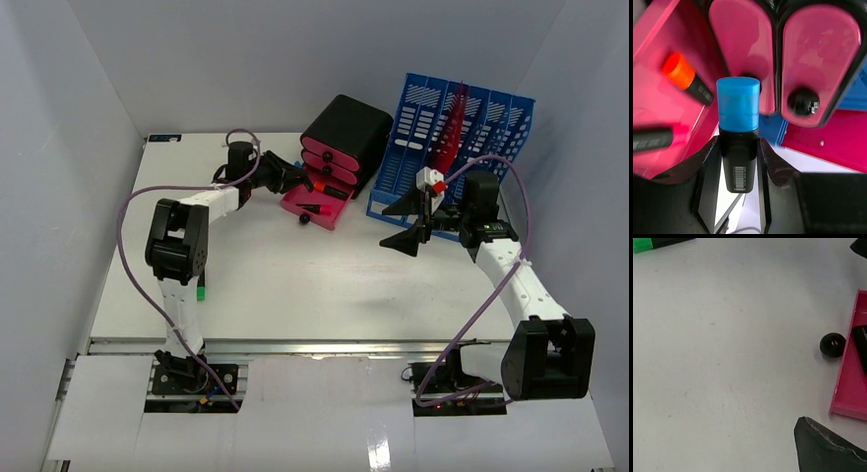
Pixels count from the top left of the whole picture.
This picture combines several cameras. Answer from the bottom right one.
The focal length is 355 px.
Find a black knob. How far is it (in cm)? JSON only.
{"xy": [833, 345], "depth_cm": 40.6}
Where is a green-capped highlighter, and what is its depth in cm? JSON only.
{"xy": [663, 239], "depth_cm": 56.1}
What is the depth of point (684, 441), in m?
0.389
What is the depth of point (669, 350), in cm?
45.8
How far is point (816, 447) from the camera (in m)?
0.121
